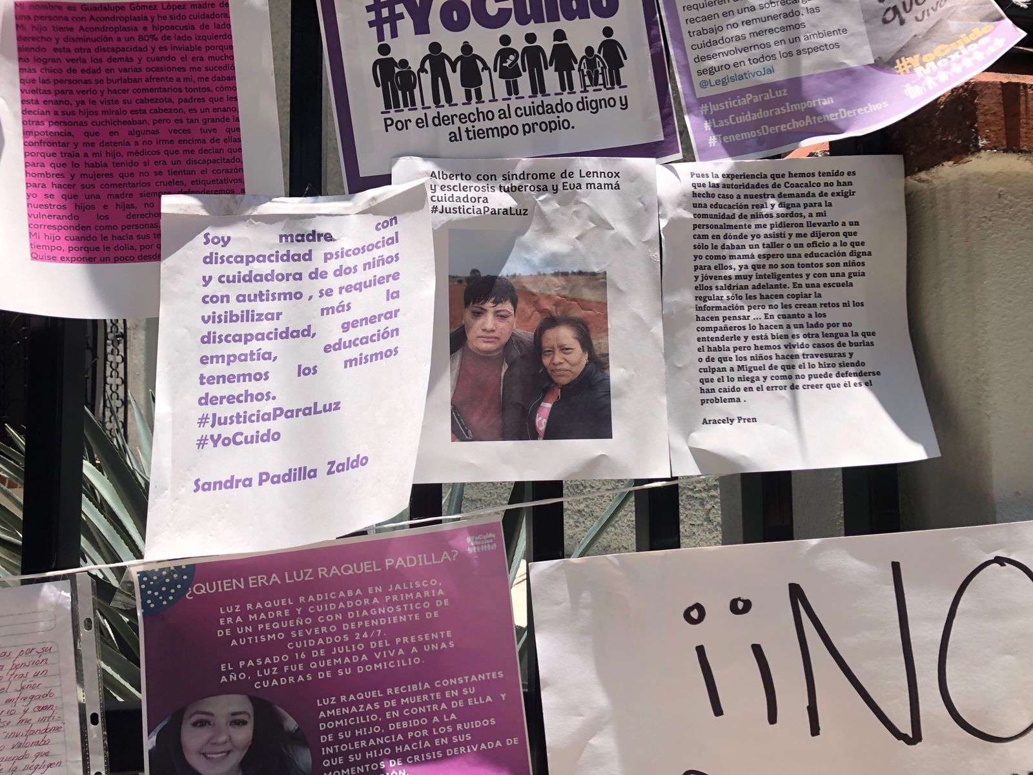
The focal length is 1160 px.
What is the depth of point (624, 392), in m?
0.933
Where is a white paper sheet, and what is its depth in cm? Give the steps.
Pixel: (287, 367)
Opposite edges: (235, 550), (340, 196)
Apparent span = √((340 − 235)² + (550 − 196)²) = 369 px
Actual span ≈ 28.3 cm
Depth = focal length × actual span / apparent span = 1160 × 28.3 / 369 = 89.0 cm
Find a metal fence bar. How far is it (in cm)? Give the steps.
Pixel: (53, 445)
Opposite edges: (51, 569), (57, 318)
Apparent span = √((57 − 51)² + (569 − 318)²) = 251 px
Actual span ≈ 20.2 cm
Depth = focal length × actual span / apparent span = 1160 × 20.2 / 251 = 93.4 cm
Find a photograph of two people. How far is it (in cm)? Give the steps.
Pixel: (529, 356)
Opposite edges: (523, 276), (535, 439)
Apparent span = √((535 − 523)² + (439 − 276)²) = 163 px
Actual span ≈ 13.1 cm
Depth = focal length × actual span / apparent span = 1160 × 13.1 / 163 = 93.2 cm
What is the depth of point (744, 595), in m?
0.942
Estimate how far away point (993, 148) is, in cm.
93.8
